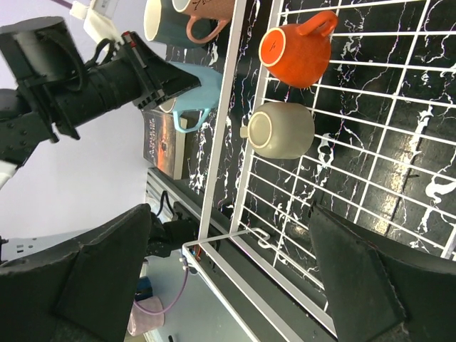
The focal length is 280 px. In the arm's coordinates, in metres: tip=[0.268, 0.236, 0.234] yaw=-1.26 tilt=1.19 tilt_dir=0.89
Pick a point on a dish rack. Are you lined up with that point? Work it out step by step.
Dish rack: at (404, 165)
Spot straight below the gripper: (405, 194)
Gap right in the picture ≈ 0.003 m
Gap up in the picture ≈ 0.028 m
Picture right, in the arm's axes = (cos(yaw), sin(yaw)) = (cos(-1.26), sin(-1.26)) = (0.306, -0.952)
Picture up, in the arm's axes = (-sin(yaw), cos(yaw)) = (0.952, 0.306)
Move = gap right × picture right + gap up × picture up = 0.003 × (0.306, -0.952) + 0.028 × (0.952, 0.306) = (0.028, 0.006) m
New position = tip + move = (0.268, 0.236) + (0.028, 0.006) = (0.296, 0.242) m
Distance to move = √(0.028² + 0.006²) = 0.029 m
Lined up (within 0.02 m)? 0.029 ≥ 0.02, so no
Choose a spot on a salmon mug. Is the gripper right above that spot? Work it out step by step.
Salmon mug: at (295, 50)
Spot straight below the gripper: (405, 194)
Gap right in the picture ≈ -0.057 m
Gap up in the picture ≈ 0.141 m
Picture right, in the arm's axes = (cos(yaw), sin(yaw)) = (cos(-1.26), sin(-1.26)) = (0.306, -0.952)
Picture up, in the arm's axes = (-sin(yaw), cos(yaw)) = (0.952, 0.306)
Move = gap right × picture right + gap up × picture up = -0.057 × (0.306, -0.952) + 0.141 × (0.952, 0.306) = (0.117, 0.097) m
New position = tip + move = (0.268, 0.236) + (0.117, 0.097) = (0.385, 0.333) m
Distance to move = √(0.117² + 0.097²) = 0.152 m
Lined up (within 0.02 m)? 0.152 ≥ 0.02, so no
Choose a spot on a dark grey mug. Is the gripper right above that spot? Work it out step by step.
Dark grey mug: at (165, 25)
Spot straight below the gripper: (405, 194)
Gap right in the picture ≈ -0.326 m
Gap up in the picture ≈ 0.283 m
Picture right, in the arm's axes = (cos(yaw), sin(yaw)) = (cos(-1.26), sin(-1.26)) = (0.306, -0.952)
Picture up, in the arm's axes = (-sin(yaw), cos(yaw)) = (0.952, 0.306)
Move = gap right × picture right + gap up × picture up = -0.326 × (0.306, -0.952) + 0.283 × (0.952, 0.306) = (0.170, 0.397) m
New position = tip + move = (0.268, 0.236) + (0.170, 0.397) = (0.438, 0.633) m
Distance to move = √(0.170² + 0.397²) = 0.432 m
Lined up (within 0.02 m)? 0.432 ≥ 0.02, so no
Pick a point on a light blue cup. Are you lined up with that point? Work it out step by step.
Light blue cup: at (203, 97)
Spot straight below the gripper: (405, 194)
Gap right in the picture ≈ -0.283 m
Gap up in the picture ≈ 0.154 m
Picture right, in the arm's axes = (cos(yaw), sin(yaw)) = (cos(-1.26), sin(-1.26)) = (0.306, -0.952)
Picture up, in the arm's axes = (-sin(yaw), cos(yaw)) = (0.952, 0.306)
Move = gap right × picture right + gap up × picture up = -0.283 × (0.306, -0.952) + 0.154 × (0.952, 0.306) = (0.060, 0.317) m
New position = tip + move = (0.268, 0.236) + (0.060, 0.317) = (0.328, 0.553) m
Distance to move = √(0.060² + 0.317²) = 0.323 m
Lined up (within 0.02 m)? 0.323 ≥ 0.02, so no
